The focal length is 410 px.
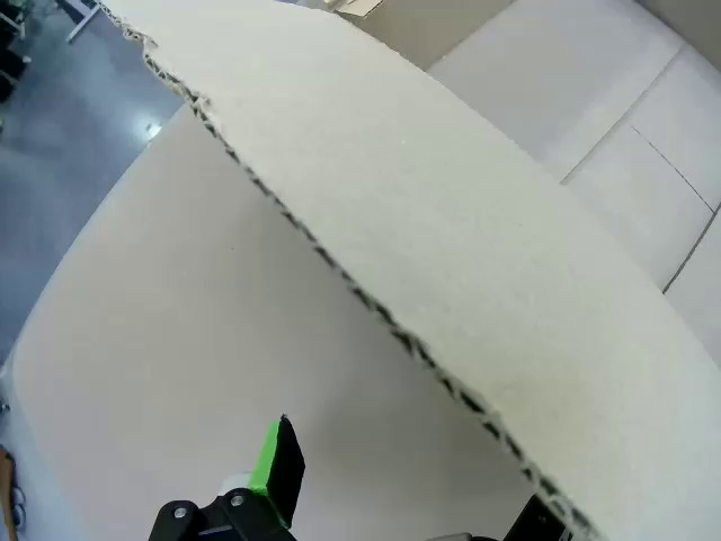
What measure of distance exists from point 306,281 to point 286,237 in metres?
0.033

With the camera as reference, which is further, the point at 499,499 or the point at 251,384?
the point at 251,384

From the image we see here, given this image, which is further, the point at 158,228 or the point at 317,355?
the point at 158,228

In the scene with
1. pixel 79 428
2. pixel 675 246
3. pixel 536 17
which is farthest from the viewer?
pixel 79 428

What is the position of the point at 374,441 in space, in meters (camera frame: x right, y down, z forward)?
(0.010, 0.102, 0.237)

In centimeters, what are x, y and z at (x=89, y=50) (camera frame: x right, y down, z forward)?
(-136.9, -114.7, 153.2)

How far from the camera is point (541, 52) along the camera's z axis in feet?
0.797

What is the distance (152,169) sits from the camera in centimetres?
30.7

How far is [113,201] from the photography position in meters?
0.315

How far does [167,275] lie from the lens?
28.8cm

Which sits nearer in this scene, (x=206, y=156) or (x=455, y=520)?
(x=455, y=520)

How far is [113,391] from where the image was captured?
0.290m

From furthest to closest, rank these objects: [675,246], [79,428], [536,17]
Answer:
1. [79,428]
2. [536,17]
3. [675,246]

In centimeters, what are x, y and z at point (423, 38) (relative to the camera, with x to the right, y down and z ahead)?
(4.8, -17.4, 26.5)

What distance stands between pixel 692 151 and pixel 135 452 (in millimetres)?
481

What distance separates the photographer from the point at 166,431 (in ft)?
0.895

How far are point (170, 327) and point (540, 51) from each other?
0.339 meters

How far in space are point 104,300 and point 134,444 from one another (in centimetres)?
12.4

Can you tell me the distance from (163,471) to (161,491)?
0.066 ft

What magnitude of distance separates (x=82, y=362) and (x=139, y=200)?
0.155 metres

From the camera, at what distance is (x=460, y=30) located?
25.8cm

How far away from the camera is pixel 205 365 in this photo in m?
0.271

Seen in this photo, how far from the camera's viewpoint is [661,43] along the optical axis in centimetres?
22.0
